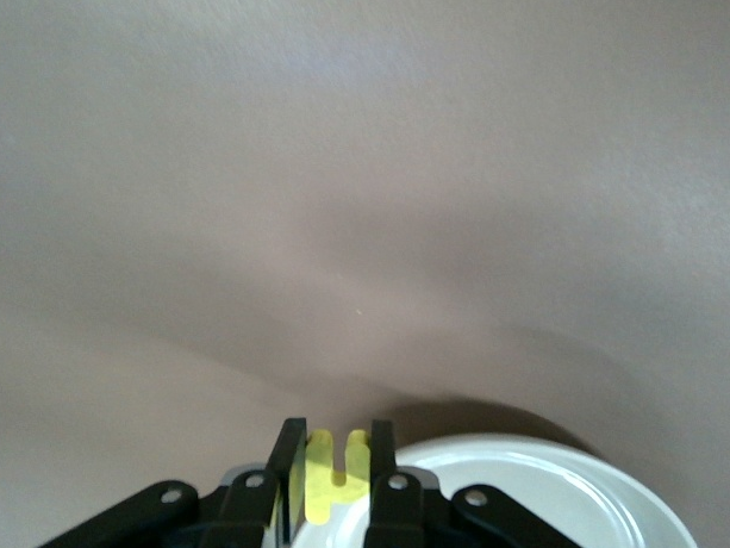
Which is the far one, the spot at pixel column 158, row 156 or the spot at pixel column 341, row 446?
spot at pixel column 341, row 446
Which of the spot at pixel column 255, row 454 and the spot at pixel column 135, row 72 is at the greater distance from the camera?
spot at pixel column 255, row 454
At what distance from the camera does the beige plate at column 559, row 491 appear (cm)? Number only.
20.9
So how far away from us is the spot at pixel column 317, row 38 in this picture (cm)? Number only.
17.6
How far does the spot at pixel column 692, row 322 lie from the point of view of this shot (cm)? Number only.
19.1
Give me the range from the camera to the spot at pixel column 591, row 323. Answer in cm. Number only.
19.6
